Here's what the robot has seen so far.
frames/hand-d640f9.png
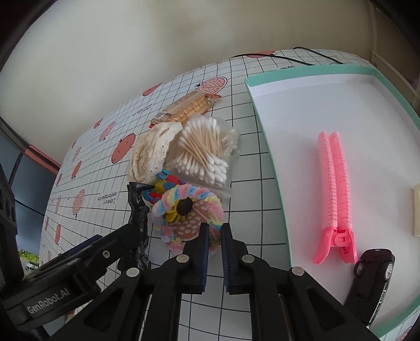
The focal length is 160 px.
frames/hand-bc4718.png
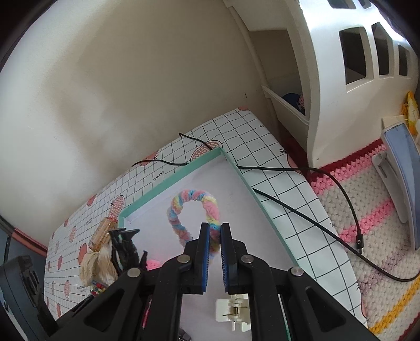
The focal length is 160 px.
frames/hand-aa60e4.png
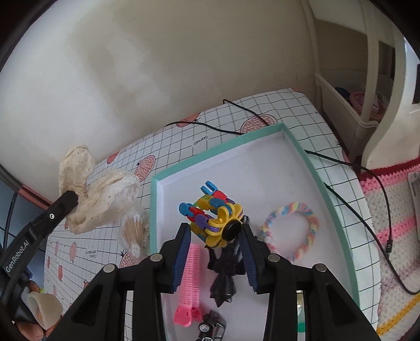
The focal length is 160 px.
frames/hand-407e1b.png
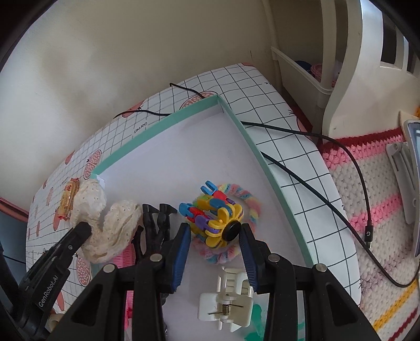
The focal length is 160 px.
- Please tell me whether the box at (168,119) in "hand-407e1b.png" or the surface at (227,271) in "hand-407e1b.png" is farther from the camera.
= box at (168,119) in "hand-407e1b.png"
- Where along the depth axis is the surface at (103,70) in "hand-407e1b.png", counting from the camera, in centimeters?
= 25.1
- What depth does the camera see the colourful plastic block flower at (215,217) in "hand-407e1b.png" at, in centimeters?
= 10.9
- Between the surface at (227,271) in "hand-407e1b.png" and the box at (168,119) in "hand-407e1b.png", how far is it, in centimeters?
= 18.3
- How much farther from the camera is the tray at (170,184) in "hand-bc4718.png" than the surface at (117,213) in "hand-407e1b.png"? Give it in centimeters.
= 13.0
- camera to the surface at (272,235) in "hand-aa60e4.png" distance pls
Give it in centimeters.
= 17.2
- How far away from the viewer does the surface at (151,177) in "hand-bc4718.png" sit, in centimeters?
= 34.0
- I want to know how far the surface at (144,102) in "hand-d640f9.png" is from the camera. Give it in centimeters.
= 33.4
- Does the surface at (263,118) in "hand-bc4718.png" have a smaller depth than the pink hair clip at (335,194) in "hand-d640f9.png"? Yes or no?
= no
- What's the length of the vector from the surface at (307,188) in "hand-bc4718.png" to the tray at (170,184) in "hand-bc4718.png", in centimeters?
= 20.6
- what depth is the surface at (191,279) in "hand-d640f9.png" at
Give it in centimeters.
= 6.8
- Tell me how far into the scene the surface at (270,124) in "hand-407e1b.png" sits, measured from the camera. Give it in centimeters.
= 17.6
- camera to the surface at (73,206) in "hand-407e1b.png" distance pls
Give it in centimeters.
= 11.9
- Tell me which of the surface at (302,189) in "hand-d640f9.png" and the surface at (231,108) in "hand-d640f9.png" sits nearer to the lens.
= surface at (302,189) in "hand-d640f9.png"
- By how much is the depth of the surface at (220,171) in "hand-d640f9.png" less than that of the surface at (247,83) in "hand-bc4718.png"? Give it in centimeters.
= 22.1
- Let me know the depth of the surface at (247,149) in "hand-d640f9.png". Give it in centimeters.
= 16.1
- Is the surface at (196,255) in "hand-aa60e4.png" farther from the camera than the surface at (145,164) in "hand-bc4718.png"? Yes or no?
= no
